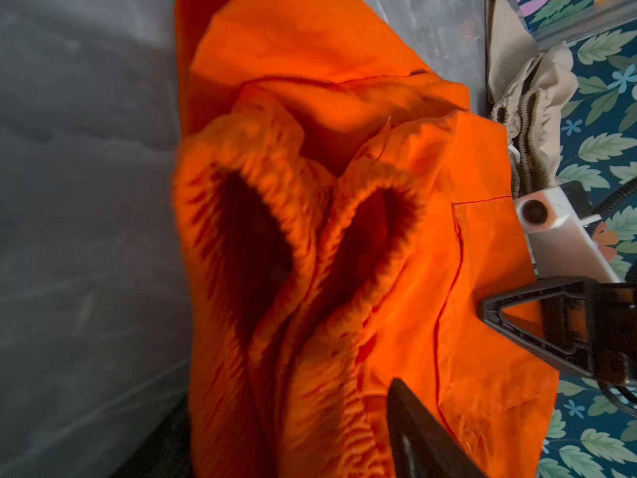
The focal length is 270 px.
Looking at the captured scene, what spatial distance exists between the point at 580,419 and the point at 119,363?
79.0cm

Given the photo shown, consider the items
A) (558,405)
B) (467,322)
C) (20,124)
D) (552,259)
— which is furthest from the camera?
(558,405)

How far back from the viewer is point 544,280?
0.684ft

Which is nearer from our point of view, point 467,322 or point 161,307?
point 161,307

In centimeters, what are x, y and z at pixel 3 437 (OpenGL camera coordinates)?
(-7.6, -4.5, -5.9)

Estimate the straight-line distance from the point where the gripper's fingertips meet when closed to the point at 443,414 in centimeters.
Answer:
13.7

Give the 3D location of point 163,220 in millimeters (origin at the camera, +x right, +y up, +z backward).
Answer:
(-50, 6, -84)

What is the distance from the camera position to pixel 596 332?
0.195m

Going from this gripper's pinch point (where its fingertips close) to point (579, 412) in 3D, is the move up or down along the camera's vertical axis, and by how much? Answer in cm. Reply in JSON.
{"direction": "down", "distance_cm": 26.2}

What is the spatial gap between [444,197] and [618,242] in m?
0.574

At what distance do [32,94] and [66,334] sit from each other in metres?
0.058

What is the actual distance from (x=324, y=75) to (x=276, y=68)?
0.024 metres

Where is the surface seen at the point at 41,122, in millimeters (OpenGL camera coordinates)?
(-71, 28, -64)

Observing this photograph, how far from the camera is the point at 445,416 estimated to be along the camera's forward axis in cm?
18.2

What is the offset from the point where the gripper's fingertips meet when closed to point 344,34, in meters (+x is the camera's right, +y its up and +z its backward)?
(0.017, 0.128, -0.014)

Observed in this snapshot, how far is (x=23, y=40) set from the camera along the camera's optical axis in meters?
0.062

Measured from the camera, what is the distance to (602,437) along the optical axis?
0.526 meters

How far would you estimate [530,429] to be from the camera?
8.38 inches

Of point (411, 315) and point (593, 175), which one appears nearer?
point (411, 315)

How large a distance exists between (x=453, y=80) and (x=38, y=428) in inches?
12.57

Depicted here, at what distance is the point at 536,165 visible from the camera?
1.021ft

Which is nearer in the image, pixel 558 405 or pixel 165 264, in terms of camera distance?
pixel 165 264

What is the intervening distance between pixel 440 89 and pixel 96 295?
7.88 inches

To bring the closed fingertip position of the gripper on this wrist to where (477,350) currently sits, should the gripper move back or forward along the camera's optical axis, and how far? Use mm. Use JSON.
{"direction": "forward", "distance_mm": 110}

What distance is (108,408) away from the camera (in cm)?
7.3

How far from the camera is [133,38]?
7.8 cm

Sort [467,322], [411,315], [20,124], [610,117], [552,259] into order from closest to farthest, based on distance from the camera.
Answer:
[20,124] → [411,315] → [467,322] → [552,259] → [610,117]
